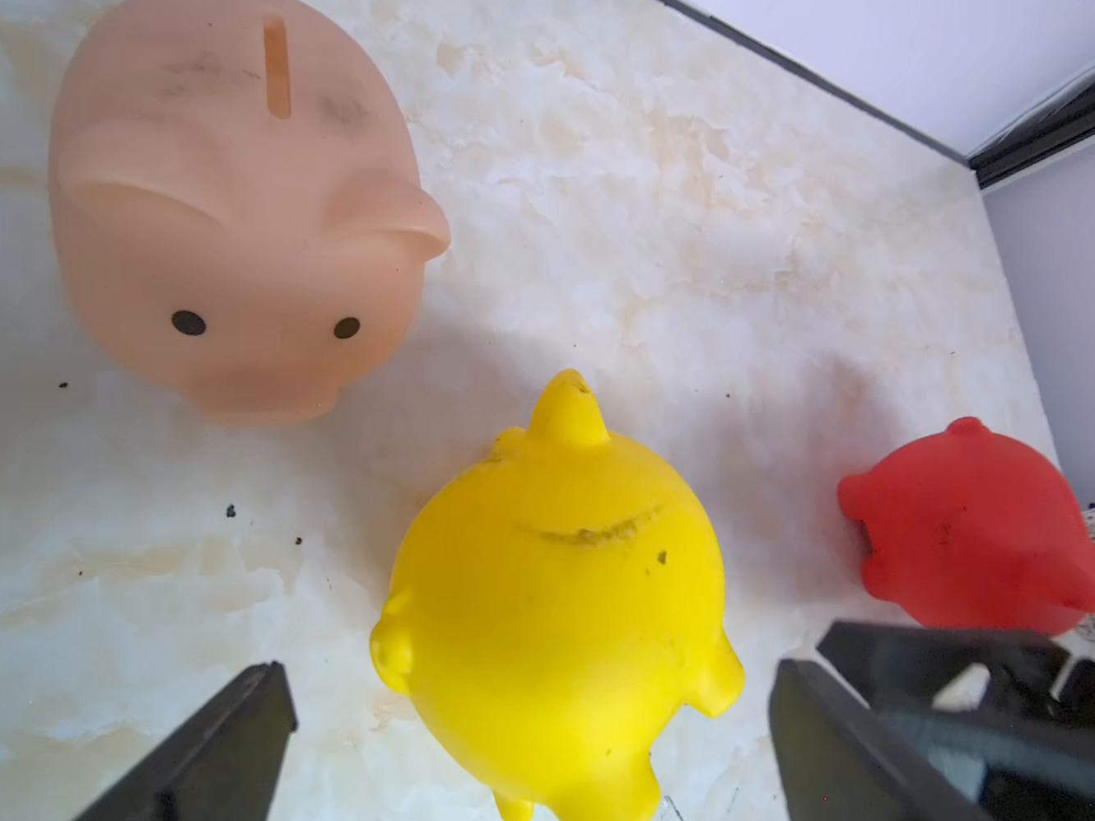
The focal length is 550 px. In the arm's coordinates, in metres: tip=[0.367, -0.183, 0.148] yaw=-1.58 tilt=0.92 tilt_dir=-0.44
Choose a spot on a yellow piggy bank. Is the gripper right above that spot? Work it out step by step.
Yellow piggy bank: pixel (549, 640)
Going straight down, the gripper lands at: (411, 662)
Gap right in the picture ≈ 0.027 m
Gap up in the picture ≈ 0.005 m
Picture right, in the arm's axes = (cos(yaw), sin(yaw)) = (cos(-1.58), sin(-1.58)) = (-0.009, -1.000)
Picture up, in the arm's axes = (-sin(yaw), cos(yaw)) = (1.000, -0.009)
Move = gap right × picture right + gap up × picture up = 0.027 × (-0.009, -1.000) + 0.005 × (1.000, -0.009) = (0.005, -0.027) m
Goal = tip + move = (0.367, -0.183) + (0.005, -0.027) = (0.372, -0.210) m
Distance to move = √(0.005² + (-0.027)²) = 0.027 m
Lined up (within 0.02 m)? 0.027 ≥ 0.02, so no
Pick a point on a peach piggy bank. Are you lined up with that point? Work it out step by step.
Peach piggy bank: pixel (248, 225)
Going straight down, the gripper lands at: (411, 662)
Gap right in the picture ≈ -0.055 m
Gap up in the picture ≈ 0.088 m
Picture right, in the arm's axes = (cos(yaw), sin(yaw)) = (cos(-1.58), sin(-1.58)) = (-0.009, -1.000)
Picture up, in the arm's axes = (-sin(yaw), cos(yaw)) = (1.000, -0.009)
Move = gap right × picture right + gap up × picture up = -0.055 × (-0.009, -1.000) + 0.088 × (1.000, -0.009) = (0.088, 0.054) m
Goal = tip + move = (0.367, -0.183) + (0.088, 0.054) = (0.455, -0.129) m
Distance to move = √(0.088² + 0.054²) = 0.103 m
Lined up (within 0.02 m)? 0.103 ≥ 0.02, so no
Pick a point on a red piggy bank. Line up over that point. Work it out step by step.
Red piggy bank: pixel (983, 551)
Going straight down, the gripper lands at: (411, 662)
Gap right in the picture ≈ 0.303 m
Gap up in the picture ≈ 0.034 m
Picture right, in the arm's axes = (cos(yaw), sin(yaw)) = (cos(-1.58), sin(-1.58)) = (-0.009, -1.000)
Picture up, in the arm's axes = (-sin(yaw), cos(yaw)) = (1.000, -0.009)
Move = gap right × picture right + gap up × picture up = 0.303 × (-0.009, -1.000) + 0.034 × (1.000, -0.009) = (0.031, -0.303) m
Goal = tip + move = (0.367, -0.183) + (0.031, -0.303) = (0.398, -0.486) m
Distance to move = √(0.031² + (-0.303)²) = 0.305 m
Already lined up (within 0.02 m)? 0.305 ≥ 0.02, so no
